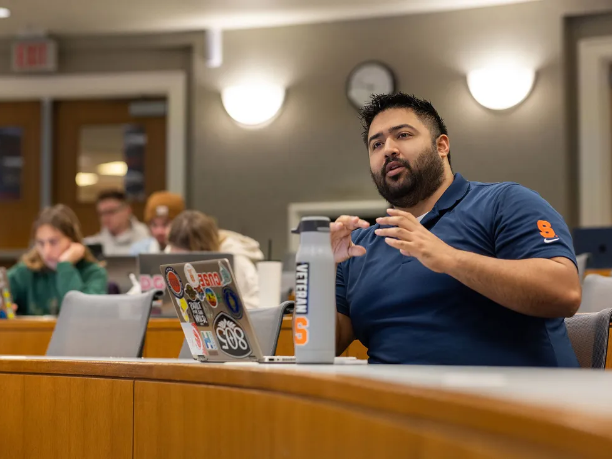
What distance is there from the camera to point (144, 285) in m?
3.48

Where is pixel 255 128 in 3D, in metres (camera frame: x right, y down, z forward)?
(-0.40, -0.80, 6.87)

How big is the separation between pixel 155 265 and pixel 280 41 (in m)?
3.75

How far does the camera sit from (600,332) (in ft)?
5.79

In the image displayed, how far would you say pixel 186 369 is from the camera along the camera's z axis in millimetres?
1536

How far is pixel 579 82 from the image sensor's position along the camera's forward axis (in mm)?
6155

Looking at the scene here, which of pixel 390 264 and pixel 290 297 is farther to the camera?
pixel 290 297

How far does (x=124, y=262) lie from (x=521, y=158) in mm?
3124

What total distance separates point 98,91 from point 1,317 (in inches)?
149

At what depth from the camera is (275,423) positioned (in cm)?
118

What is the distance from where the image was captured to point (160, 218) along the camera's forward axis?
580 cm

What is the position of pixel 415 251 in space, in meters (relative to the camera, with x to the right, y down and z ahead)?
(0.20, 0.04, 1.58)

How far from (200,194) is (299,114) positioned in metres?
1.01

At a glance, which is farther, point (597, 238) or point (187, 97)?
point (187, 97)

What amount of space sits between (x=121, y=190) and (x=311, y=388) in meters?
5.97

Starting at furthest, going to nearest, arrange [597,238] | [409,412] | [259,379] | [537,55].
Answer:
[537,55] → [597,238] → [259,379] → [409,412]

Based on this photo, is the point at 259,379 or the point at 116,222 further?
the point at 116,222

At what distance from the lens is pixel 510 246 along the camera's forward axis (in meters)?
1.75

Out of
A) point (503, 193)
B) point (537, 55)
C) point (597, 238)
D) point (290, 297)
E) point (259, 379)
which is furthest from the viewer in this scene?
point (537, 55)

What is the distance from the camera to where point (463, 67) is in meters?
6.35

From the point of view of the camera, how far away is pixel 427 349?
173 centimetres

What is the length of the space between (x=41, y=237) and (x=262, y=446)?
3499 mm

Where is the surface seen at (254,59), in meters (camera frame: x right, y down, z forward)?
(-0.41, -1.35, 6.88)
